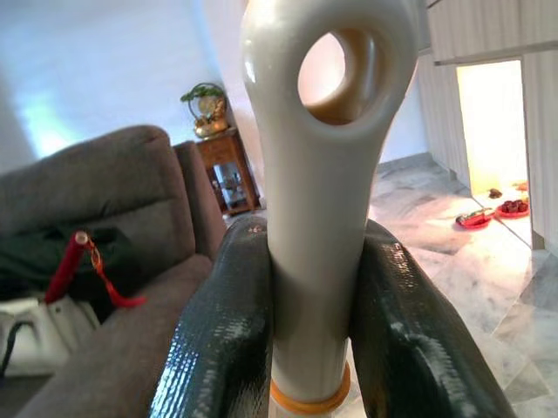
The distance from the camera to the surface at [312, 245] is 2.6in.
The distance from the camera to the surface at [527, 101] is 48.3in.
The distance from the camera to the surface at [140, 141] is 35.4in.
